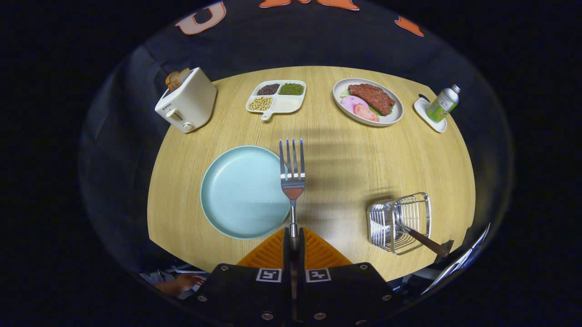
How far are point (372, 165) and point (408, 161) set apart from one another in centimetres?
10.1

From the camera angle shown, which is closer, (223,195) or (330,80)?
(223,195)

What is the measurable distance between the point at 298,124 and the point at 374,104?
0.210 metres

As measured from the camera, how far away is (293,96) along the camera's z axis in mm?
354

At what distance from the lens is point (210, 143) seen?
1.155 feet

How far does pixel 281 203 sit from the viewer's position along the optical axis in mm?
265

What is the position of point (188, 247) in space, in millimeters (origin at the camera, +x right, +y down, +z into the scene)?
(-276, 231, 258)

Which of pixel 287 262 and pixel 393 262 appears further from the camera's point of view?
pixel 393 262

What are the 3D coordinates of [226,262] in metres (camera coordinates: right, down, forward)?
(-0.151, 0.236, 0.242)

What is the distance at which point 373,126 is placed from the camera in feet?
1.016

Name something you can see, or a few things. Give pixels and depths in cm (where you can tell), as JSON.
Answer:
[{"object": "brown-handled utensil", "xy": [425, 240]}, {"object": "round wooden table", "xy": [345, 154], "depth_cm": 29.4}, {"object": "metal fork", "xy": [292, 168]}, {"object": "small bottle", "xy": [443, 103]}, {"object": "white toaster", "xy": [187, 102], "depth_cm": 27.2}, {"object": "wire cutlery holder", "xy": [400, 220]}]

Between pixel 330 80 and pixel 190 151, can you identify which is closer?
pixel 190 151

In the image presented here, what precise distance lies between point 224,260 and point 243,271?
0.276 metres

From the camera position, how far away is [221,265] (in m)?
0.063

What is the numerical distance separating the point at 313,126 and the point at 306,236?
28.0 cm

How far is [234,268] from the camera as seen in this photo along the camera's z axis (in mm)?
63

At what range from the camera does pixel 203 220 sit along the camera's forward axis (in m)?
0.279

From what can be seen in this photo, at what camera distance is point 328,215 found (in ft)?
0.844
